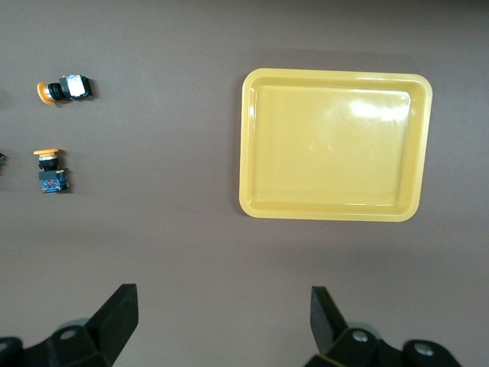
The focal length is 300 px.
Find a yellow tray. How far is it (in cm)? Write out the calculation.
Pixel: (333, 141)
Endpoints: (241, 142), (425, 148)
Apparent size = √((425 - 241)² + (148 - 142)²) = 184 px
True size ≈ 33.4 cm
Distance = focal length · true size / apparent size = 300 · 33.4 / 184 = 54.5 cm
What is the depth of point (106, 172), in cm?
56.2
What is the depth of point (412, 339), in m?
0.618
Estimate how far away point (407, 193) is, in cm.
55.4
